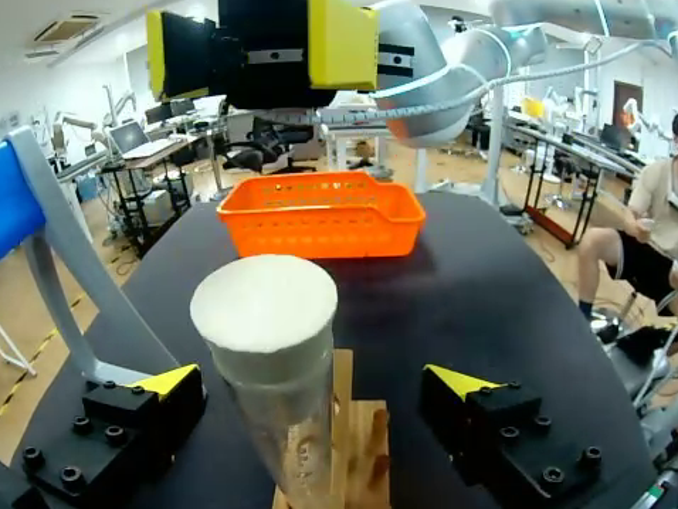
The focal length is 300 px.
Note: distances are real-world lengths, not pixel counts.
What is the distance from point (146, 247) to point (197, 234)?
6.056 feet

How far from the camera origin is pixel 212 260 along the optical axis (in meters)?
0.447

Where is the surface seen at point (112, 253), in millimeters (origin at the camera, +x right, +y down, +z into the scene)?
(-1887, -21, 2010)

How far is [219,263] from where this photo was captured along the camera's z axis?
1.444 feet

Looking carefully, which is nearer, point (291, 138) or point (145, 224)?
point (145, 224)

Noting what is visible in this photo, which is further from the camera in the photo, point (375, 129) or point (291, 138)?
point (291, 138)

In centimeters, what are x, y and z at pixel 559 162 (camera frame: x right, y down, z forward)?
(301.8, -123.9, 313.2)

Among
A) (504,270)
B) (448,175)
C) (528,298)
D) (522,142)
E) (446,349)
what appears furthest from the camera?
(522,142)

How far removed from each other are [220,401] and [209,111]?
18.411 ft

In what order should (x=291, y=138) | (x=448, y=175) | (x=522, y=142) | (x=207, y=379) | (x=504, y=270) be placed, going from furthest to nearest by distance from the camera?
(x=522, y=142) > (x=448, y=175) > (x=291, y=138) > (x=504, y=270) > (x=207, y=379)

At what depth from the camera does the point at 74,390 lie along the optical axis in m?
0.219

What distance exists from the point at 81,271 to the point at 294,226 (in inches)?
11.13

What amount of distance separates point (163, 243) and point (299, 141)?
8.515ft

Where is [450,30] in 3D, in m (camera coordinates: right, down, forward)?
(2.038, -3.857, 3.887)

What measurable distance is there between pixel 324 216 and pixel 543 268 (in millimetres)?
363

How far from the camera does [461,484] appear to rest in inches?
6.75

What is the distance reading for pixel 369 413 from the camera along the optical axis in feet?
0.732

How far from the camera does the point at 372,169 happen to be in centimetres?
227.0

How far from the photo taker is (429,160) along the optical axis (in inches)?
143.69

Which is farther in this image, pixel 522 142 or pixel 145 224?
pixel 522 142

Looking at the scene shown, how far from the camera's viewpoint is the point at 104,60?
3.447 meters

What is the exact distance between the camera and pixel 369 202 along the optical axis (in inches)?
20.73

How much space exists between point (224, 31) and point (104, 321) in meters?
0.401
